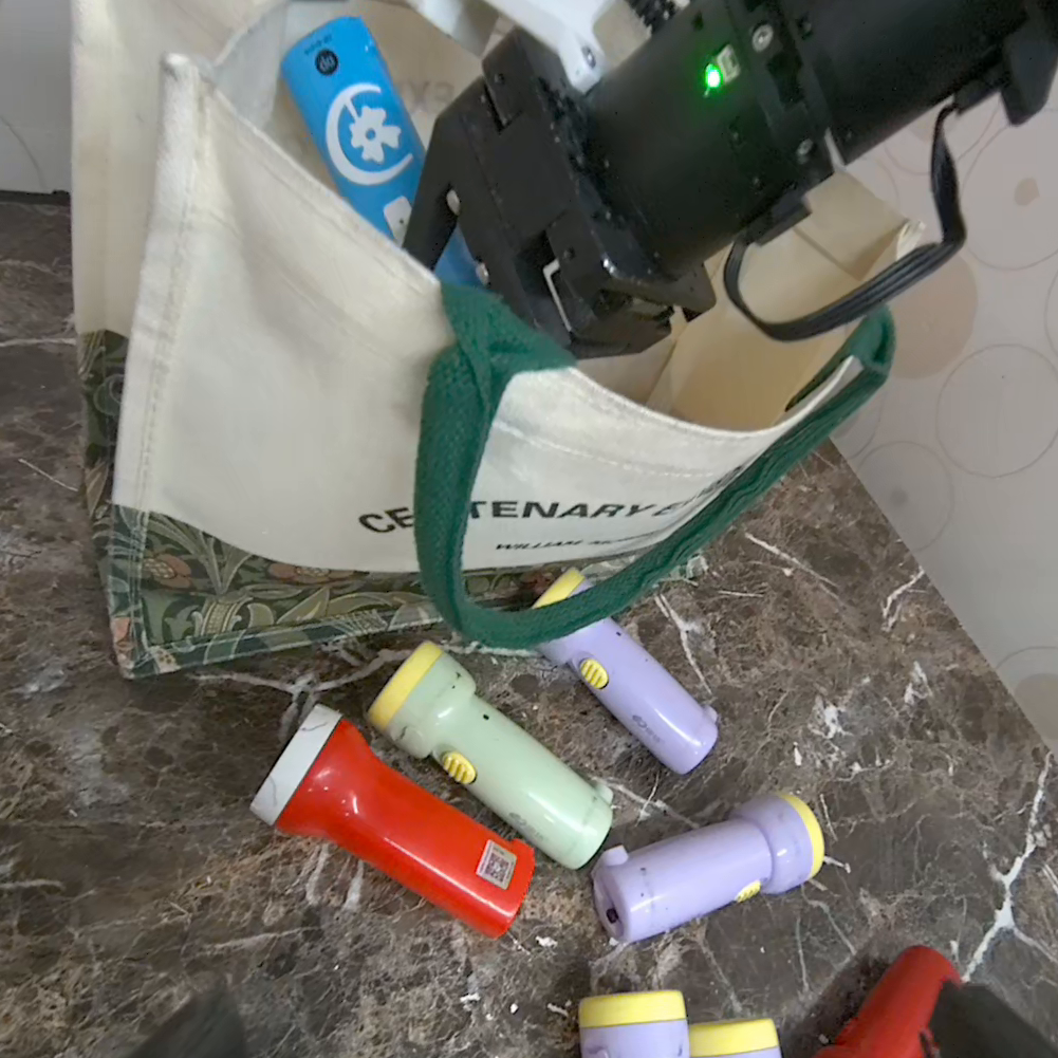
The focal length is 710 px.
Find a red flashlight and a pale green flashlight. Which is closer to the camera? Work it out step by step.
Red flashlight: pixel (332, 793), depth ≈ 28.2 cm
Pale green flashlight: pixel (430, 713), depth ≈ 31.3 cm
Compare the depths: 28.2 < 31.3
Answer: red flashlight
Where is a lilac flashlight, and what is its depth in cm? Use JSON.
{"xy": [712, 868], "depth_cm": 34.2}
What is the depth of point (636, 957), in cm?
34.5
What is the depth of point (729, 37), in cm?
18.2
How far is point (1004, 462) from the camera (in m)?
0.621
